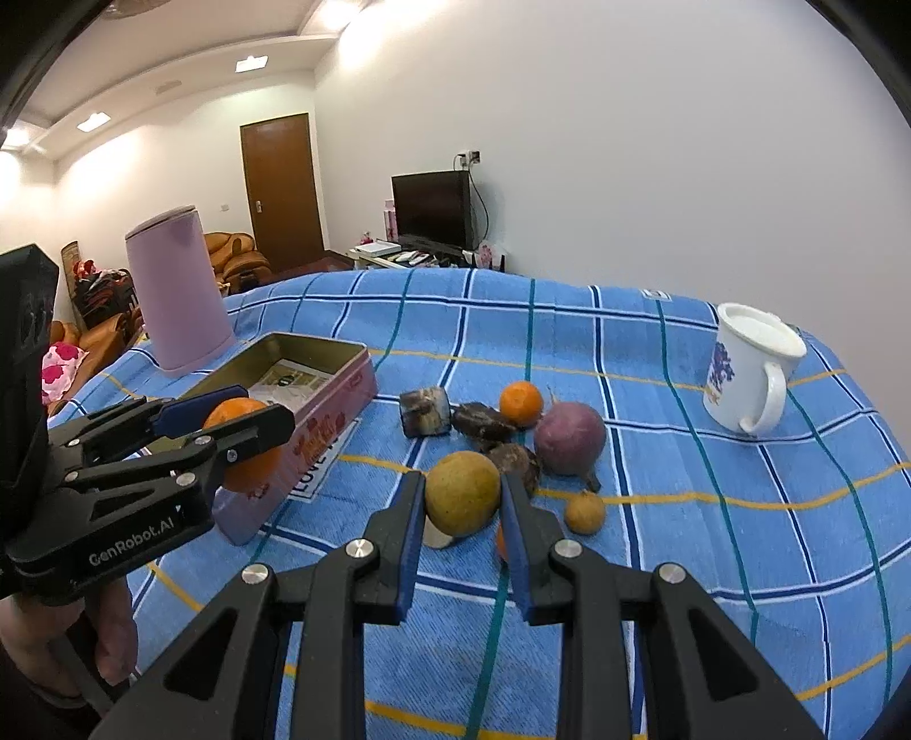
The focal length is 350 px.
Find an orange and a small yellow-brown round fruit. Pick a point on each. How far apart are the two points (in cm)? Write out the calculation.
Orange: pixel (242, 476), depth ≈ 13.6 cm
Small yellow-brown round fruit: pixel (463, 484), depth ≈ 10.8 cm
Offset across the image ≈ 10.2 cm
Depth offset = 13.6 - 10.8 = 2.8 cm
Distance = √(offset across the image² + depth offset²) = √(10.2² + 2.8²) = 10.6 cm
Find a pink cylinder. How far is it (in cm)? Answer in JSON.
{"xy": [188, 325], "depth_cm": 36.8}
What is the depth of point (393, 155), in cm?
214.0
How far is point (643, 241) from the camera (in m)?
1.089
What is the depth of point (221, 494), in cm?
17.1
